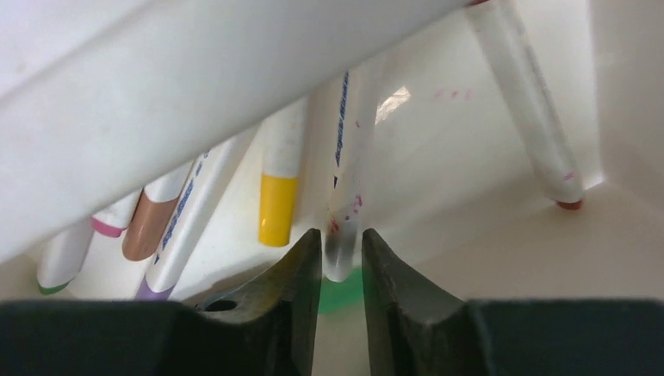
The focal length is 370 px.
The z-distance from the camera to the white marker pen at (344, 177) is 15.1 cm.
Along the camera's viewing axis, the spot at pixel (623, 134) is 15.3 cm out.
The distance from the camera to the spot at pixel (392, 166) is 16.0 cm.
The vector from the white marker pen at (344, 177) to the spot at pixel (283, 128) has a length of 3.3 cm.
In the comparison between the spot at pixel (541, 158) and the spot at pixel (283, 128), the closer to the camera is the spot at pixel (283, 128).
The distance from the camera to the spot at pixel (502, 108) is 15.5 cm.
